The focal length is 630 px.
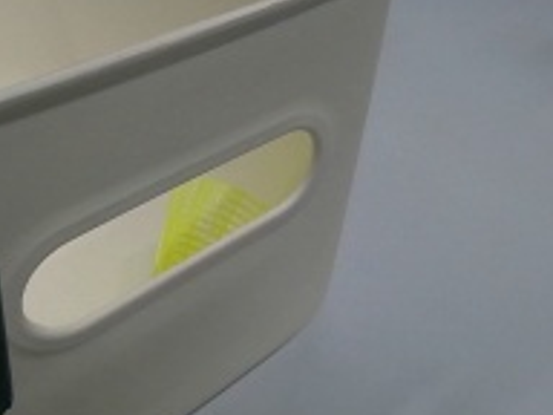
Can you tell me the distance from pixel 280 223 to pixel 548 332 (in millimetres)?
148

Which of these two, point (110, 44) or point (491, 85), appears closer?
point (110, 44)

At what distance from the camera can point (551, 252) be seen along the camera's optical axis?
0.30m

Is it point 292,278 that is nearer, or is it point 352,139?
point 352,139

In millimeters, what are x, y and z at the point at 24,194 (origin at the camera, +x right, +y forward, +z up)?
(-45, 110, 2)

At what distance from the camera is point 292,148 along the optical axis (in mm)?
244

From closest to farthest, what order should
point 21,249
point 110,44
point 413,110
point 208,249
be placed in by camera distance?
point 21,249 < point 208,249 < point 110,44 < point 413,110

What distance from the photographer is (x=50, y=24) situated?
1.137ft

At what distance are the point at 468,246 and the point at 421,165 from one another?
0.213ft

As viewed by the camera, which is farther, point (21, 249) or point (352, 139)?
point (352, 139)

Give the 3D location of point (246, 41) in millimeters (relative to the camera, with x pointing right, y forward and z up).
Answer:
(-6, 127, 33)

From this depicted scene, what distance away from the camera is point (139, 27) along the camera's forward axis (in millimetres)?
295

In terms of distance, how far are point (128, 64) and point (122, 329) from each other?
0.07 m

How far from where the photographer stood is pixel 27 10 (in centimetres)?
34.1

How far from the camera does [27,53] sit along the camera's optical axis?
1.155 ft

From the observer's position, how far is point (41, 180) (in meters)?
0.11

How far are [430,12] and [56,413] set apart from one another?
43.8 centimetres

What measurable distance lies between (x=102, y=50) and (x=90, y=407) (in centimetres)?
21.8

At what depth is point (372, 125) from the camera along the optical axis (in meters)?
0.38

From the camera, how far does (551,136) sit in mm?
375

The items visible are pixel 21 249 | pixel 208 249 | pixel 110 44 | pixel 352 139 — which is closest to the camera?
pixel 21 249

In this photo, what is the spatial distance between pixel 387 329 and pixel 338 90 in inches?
5.06

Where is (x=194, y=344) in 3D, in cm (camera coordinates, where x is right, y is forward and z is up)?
(-2.5, 18.3, -4.1)
